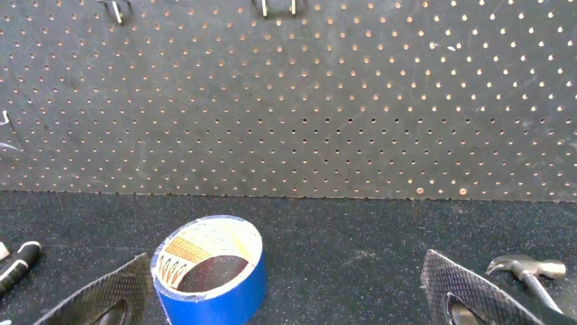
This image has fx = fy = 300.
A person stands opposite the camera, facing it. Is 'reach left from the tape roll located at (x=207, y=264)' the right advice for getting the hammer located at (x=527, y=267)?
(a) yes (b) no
(a)
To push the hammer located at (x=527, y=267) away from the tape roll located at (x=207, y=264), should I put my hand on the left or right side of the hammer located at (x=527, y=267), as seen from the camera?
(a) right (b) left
(b)
